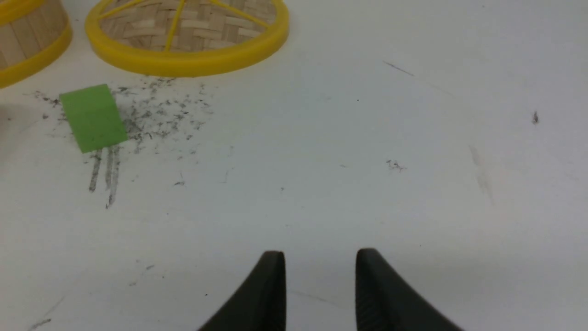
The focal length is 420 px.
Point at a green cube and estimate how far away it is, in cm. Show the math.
Position in the image: (90, 109)
Endpoints: (83, 89), (104, 146)
Span in the image = sqrt((104 - 83)^2 + (146 - 89)^2) = 61 px
True span ≈ 4.6 cm
Distance from the camera = focal length * true span / span in the image = 420 * 4.6 / 61 = 31.7 cm
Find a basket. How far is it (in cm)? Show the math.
Position in the image: (170, 38)
Endpoints: (89, 38), (286, 38)
Span in the image = 286 - 89 = 197 px
True span ≈ 20.7 cm
Distance from the camera = focal length * true span / span in the image = 420 * 20.7 / 197 = 44.1 cm
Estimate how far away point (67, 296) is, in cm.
23.7
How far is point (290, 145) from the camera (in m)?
0.35
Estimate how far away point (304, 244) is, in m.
0.27
